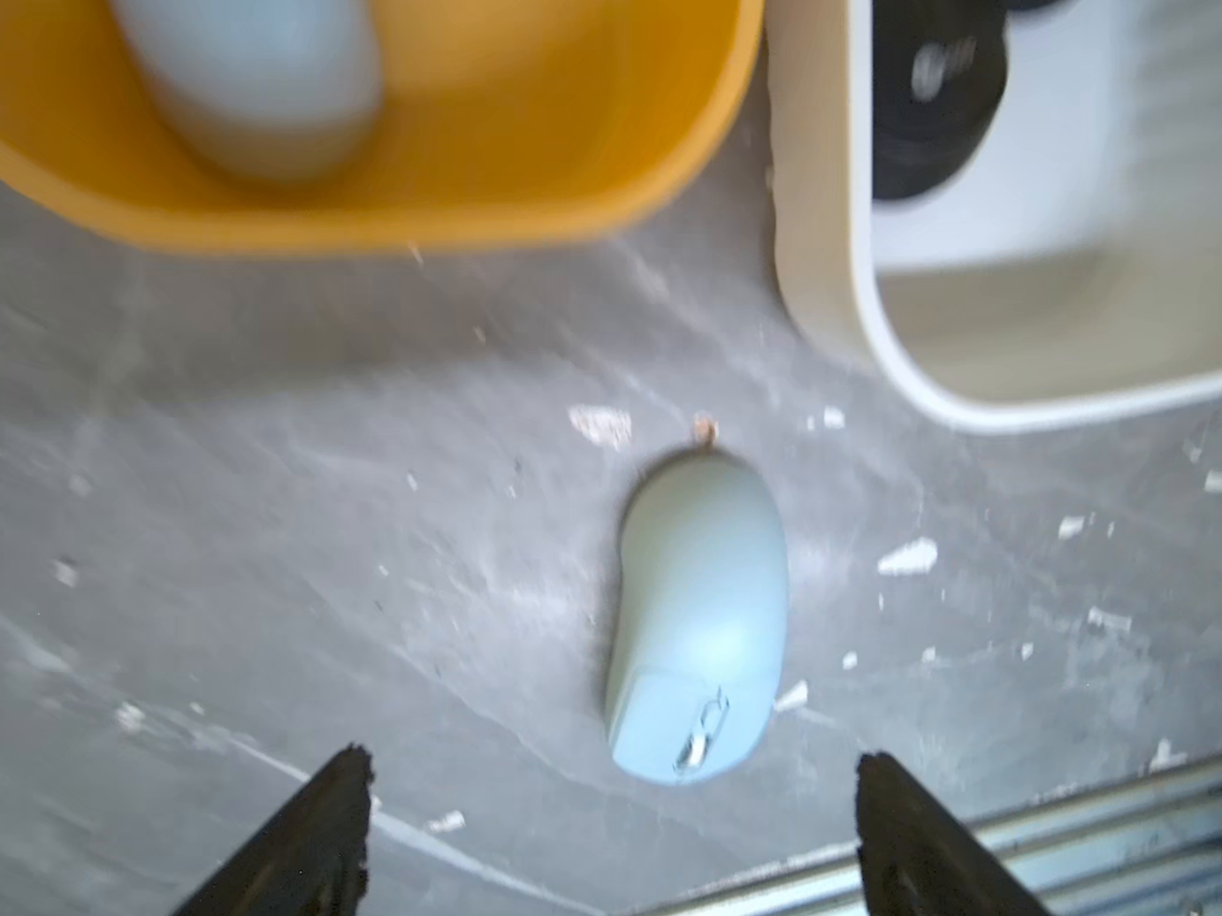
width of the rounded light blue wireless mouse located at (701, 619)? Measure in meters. 0.056 meters.
